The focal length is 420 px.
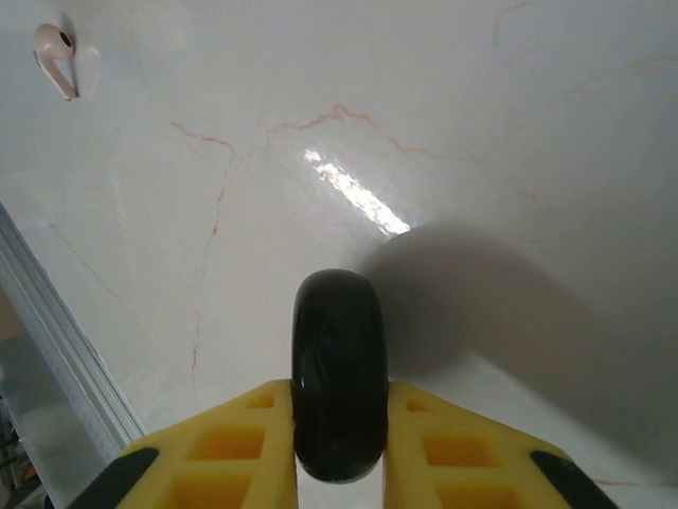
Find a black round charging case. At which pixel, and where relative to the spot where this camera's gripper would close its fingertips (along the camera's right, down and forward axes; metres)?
(339, 371), offset (-0.001, -0.011, -0.014)

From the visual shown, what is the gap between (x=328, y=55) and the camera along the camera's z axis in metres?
0.106

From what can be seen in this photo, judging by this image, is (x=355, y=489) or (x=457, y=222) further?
(x=355, y=489)

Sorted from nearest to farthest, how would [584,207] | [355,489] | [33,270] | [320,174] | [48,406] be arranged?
[584,207]
[320,174]
[355,489]
[33,270]
[48,406]

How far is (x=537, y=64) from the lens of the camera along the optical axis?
0.255 ft

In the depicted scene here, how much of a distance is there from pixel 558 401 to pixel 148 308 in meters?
0.198

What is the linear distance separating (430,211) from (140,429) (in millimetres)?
283

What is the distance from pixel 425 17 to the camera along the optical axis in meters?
0.088

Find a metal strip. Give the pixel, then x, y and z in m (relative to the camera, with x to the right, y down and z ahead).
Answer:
(54,350), at (-0.267, 0.091, 0.390)

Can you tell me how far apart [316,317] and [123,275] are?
0.610 ft

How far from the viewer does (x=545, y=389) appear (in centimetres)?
9.4

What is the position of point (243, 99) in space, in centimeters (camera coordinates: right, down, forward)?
(-3.0, -4.9, 13.1)

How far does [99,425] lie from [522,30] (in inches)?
16.43

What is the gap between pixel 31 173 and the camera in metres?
0.288

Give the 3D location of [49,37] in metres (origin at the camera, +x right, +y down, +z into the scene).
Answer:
(-0.132, -0.099, 0.189)

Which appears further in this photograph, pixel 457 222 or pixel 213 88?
pixel 213 88

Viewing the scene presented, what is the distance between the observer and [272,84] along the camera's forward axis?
0.121m

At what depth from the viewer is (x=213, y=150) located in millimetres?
148

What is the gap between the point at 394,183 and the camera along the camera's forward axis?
0.105 meters

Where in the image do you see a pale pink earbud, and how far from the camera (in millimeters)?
[50, 44], 190 millimeters
